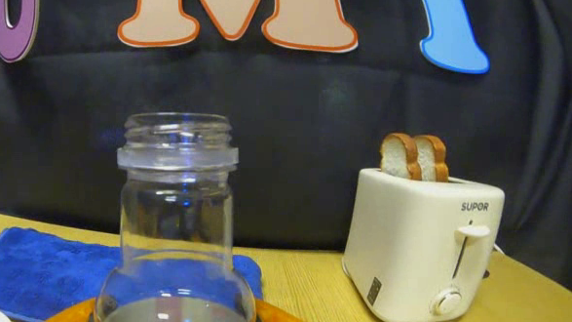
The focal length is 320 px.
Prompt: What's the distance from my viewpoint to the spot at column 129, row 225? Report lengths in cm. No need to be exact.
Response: Approx. 9 centimetres

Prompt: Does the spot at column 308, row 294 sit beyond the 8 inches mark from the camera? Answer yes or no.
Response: Yes

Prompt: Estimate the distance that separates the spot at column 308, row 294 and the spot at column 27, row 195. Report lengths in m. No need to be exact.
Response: Approx. 0.52 metres

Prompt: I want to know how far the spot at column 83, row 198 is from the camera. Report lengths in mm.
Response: Approx. 448 millimetres

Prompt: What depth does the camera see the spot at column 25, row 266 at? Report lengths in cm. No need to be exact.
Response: Approx. 23 centimetres

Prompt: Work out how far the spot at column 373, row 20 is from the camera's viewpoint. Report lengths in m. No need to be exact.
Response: Approx. 0.47 metres

